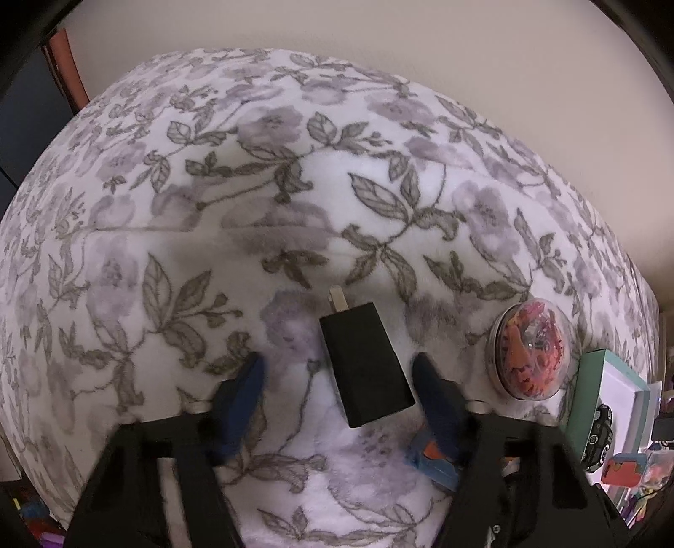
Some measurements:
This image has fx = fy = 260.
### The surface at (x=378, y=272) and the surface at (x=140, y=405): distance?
About 17.8 centimeters.

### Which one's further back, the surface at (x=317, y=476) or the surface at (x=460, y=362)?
The surface at (x=460, y=362).

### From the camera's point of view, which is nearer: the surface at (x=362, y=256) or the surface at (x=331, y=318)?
The surface at (x=331, y=318).

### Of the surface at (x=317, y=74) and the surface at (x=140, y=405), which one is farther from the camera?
The surface at (x=317, y=74).

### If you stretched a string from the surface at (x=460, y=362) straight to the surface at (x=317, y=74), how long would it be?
About 33.8 centimeters.

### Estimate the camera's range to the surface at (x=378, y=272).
About 15.8 centimeters.

